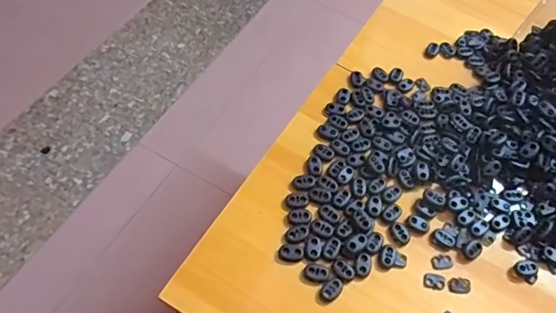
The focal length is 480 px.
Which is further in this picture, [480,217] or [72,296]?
[72,296]

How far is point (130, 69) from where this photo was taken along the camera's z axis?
114.5 centimetres

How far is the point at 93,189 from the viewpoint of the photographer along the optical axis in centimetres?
96.7

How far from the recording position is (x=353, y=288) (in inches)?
15.91

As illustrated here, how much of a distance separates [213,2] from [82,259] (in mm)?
725

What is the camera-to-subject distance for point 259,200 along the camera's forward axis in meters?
0.440

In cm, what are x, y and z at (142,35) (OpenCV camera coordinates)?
(-32.9, -29.6, 119.1)

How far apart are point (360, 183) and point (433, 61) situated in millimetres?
192

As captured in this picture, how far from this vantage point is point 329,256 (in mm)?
415

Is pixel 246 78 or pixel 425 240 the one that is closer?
pixel 425 240

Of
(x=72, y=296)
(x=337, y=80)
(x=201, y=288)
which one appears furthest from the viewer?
(x=72, y=296)

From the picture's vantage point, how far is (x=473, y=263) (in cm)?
42.0

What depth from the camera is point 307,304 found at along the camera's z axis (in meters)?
0.401

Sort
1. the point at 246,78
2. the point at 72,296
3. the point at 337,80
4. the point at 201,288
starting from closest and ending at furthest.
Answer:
the point at 201,288 < the point at 337,80 < the point at 72,296 < the point at 246,78

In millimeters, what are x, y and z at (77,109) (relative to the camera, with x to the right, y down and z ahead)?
(-432, -104, 1079)

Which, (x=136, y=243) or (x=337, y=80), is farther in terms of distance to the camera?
(x=136, y=243)

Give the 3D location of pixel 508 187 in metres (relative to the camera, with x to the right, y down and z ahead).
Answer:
(0.230, 0.031, 0.457)

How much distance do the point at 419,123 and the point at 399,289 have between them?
6.82 inches

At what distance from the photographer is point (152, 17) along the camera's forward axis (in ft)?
4.007

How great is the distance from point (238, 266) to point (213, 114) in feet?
2.264

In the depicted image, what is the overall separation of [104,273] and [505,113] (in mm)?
745

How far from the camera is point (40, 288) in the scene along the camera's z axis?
87.8 cm

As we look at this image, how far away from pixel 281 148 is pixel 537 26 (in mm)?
331
